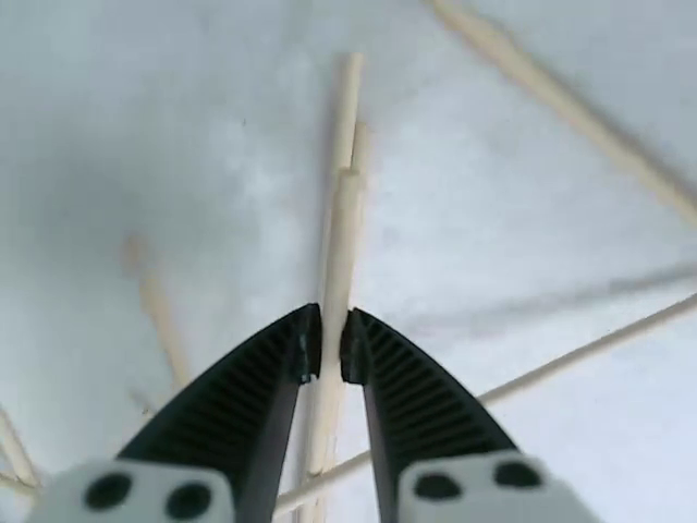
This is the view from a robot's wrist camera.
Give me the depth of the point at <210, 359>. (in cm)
19.2
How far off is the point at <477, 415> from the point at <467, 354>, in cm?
10.0
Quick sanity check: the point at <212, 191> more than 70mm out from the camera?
Yes.
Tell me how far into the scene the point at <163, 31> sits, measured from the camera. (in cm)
14.5
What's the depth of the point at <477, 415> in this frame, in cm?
9.3
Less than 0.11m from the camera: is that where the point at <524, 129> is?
No.
